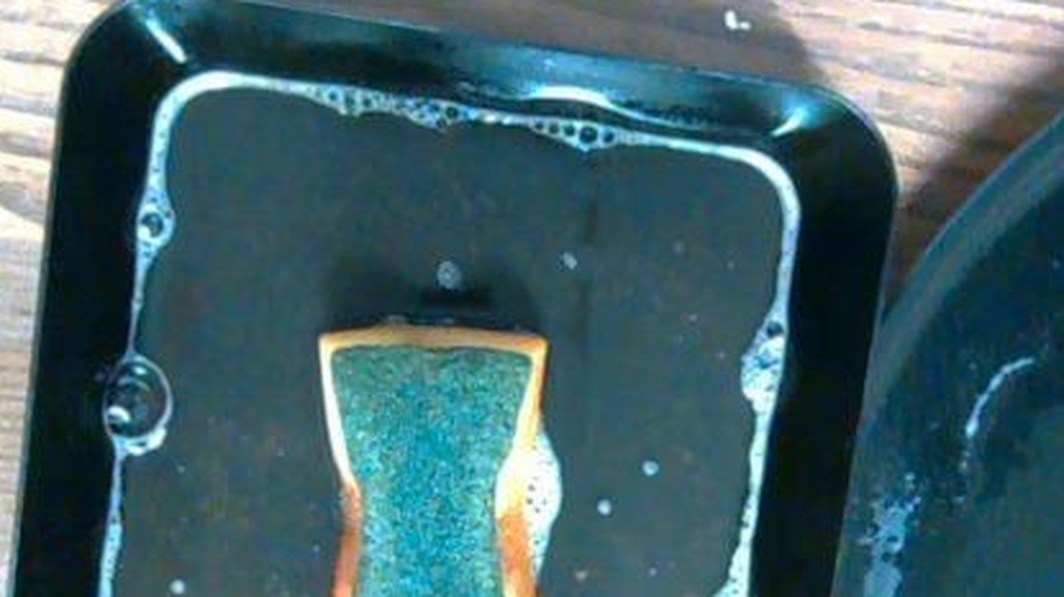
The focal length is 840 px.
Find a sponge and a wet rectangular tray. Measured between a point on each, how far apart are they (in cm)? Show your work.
Sponge: at (432, 390), depth ~ 19.2 cm
Wet rectangular tray: at (334, 172), depth ~ 21.4 cm
Gap in the image plane ~ 6.1 cm
Depth gap = 21.4 - 19.2 = 2.2 cm
Distance = sqrt(gap in the image plane**2 + depth gap**2) = sqrt(6.1**2 + 2.2**2) = 6.5 cm
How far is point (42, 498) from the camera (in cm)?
18.6
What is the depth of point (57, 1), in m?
0.213
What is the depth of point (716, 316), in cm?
22.3
